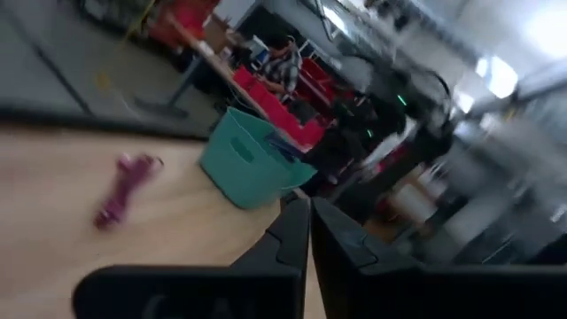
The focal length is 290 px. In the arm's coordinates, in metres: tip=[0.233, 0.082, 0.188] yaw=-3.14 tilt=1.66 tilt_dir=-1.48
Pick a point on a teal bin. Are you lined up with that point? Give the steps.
Teal bin: at (246, 167)
Going straight down, the gripper lands: below the picture
Gap right in the picture ≈ -0.005 m
Gap up in the picture ≈ 0.400 m
Picture right, in the arm's axes = (cos(yaw), sin(yaw)) = (cos(-3.14), sin(-3.14)) = (-1.000, -0.002)
Picture up, in the arm's axes = (-sin(yaw), cos(yaw)) = (0.002, -1.000)
Move = gap right * picture right + gap up * picture up = -0.005 * (-1.000, -0.002) + 0.400 * (0.002, -1.000) = (0.006, -0.400) m
New position = tip + move = (0.233, 0.082) + (0.006, -0.400) = (0.239, -0.318) m
Length of the move = sqrt(0.006^2 + (-0.400)^2) = 0.400 m
Lined up (within 0.02 m)? 0.400 >= 0.02, so no
